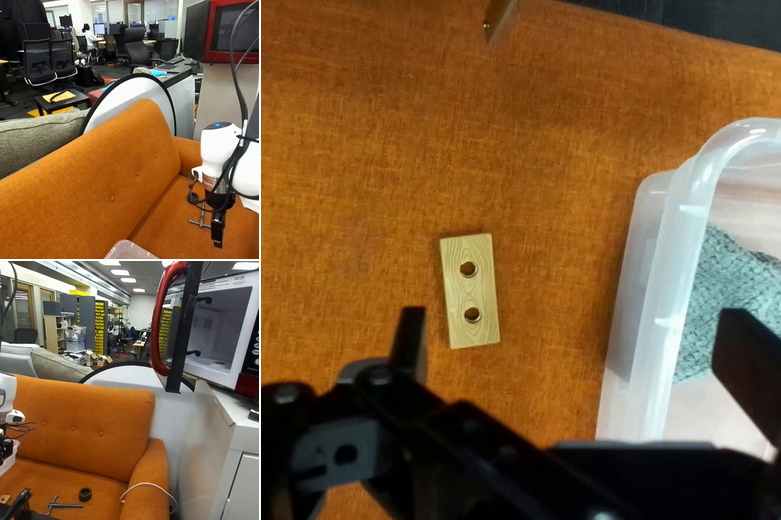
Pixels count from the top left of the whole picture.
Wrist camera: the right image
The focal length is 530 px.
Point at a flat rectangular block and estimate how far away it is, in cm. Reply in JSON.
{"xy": [469, 293], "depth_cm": 41.6}
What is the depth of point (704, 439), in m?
0.480
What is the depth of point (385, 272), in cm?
41.2
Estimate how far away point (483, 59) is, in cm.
40.0
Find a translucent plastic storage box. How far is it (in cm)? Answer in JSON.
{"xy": [672, 296], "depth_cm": 29.9}
